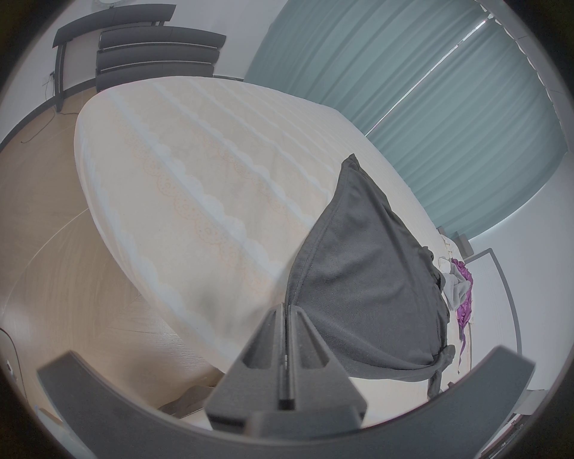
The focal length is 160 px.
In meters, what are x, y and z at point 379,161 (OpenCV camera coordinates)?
(0.524, -0.385, 0.746)

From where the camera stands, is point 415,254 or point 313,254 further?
point 415,254

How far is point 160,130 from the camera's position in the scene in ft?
0.436

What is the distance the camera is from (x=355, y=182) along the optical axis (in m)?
0.313

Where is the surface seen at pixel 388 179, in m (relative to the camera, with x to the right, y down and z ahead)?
(0.472, -0.233, 0.616)

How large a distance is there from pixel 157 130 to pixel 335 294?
274 millimetres

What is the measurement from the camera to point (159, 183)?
4.39 inches

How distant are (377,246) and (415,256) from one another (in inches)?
8.50

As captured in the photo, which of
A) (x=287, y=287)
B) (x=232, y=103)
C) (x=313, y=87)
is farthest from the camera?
(x=313, y=87)

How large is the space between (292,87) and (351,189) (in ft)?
5.917

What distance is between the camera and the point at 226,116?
0.685 feet

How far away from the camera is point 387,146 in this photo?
1223 millimetres

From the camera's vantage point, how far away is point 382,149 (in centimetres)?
126.3

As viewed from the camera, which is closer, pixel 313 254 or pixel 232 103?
pixel 313 254

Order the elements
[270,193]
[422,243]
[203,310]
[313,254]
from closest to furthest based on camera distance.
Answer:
[203,310], [313,254], [270,193], [422,243]

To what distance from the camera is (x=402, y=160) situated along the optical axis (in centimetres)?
120.8

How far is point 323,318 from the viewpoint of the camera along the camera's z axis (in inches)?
4.90

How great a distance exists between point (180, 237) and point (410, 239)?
0.480 m

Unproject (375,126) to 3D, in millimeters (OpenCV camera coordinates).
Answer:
(843, -979, 1182)

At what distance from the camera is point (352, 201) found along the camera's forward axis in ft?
0.853

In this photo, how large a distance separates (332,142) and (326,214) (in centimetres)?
32.2

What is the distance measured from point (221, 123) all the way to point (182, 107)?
2.85 inches

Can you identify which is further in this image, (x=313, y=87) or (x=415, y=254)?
(x=313, y=87)
